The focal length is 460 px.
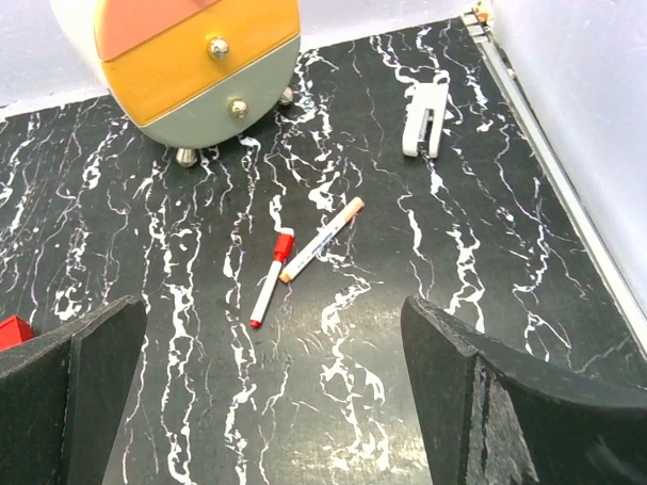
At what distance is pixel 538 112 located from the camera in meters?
0.561

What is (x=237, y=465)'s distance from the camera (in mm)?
370

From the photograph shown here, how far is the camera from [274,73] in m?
0.551

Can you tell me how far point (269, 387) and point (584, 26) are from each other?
45.4cm

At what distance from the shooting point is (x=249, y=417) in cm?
39.2

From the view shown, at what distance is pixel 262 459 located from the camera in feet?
1.218

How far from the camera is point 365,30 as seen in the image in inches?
26.97

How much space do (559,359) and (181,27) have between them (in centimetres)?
45.8

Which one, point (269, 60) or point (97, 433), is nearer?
point (97, 433)

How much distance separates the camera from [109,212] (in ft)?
1.819

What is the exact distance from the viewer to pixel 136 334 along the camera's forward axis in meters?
0.139

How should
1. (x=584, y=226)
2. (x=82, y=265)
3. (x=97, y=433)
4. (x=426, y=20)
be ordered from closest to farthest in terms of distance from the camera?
(x=97, y=433) → (x=584, y=226) → (x=82, y=265) → (x=426, y=20)

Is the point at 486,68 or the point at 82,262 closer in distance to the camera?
the point at 82,262

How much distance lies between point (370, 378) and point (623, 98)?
13.09 inches

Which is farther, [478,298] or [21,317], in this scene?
[21,317]

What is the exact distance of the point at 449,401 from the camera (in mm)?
107

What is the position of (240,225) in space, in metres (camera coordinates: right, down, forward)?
(-0.094, -0.019, 0.515)

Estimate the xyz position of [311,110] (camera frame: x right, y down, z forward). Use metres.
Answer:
(-0.016, -0.172, 0.608)

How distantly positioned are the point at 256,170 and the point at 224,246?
4.48 inches

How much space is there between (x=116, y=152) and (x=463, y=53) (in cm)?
48.6

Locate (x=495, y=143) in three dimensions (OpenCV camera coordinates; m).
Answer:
(0.191, -0.111, 0.532)

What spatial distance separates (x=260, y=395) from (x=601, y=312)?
0.992 ft

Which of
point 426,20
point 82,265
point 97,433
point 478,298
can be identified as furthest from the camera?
point 426,20
